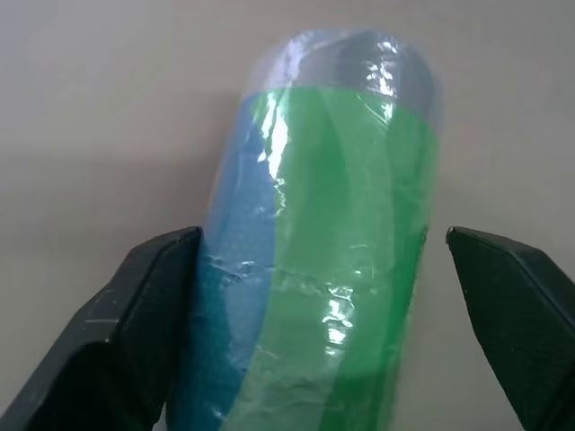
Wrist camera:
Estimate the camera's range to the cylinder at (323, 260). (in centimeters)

7.0 cm.

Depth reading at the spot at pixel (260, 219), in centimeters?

7.5 cm.

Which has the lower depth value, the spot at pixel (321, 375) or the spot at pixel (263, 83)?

The spot at pixel (321, 375).

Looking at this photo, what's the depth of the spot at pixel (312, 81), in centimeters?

8.0 cm.

